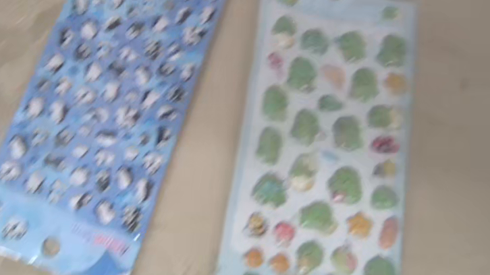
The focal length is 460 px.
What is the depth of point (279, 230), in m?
0.254
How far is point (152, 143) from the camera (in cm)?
26.6
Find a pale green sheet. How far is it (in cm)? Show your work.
Pixel: (321, 150)
Opposite edges: (238, 142), (406, 170)
Size in the image = √((406 - 238)² + (170 - 142)²) = 170 px
True size ≈ 9.7 cm
Depth = focal length · true size / size in the image = 460 · 9.7 / 170 = 26.2 cm
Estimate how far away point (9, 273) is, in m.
0.252
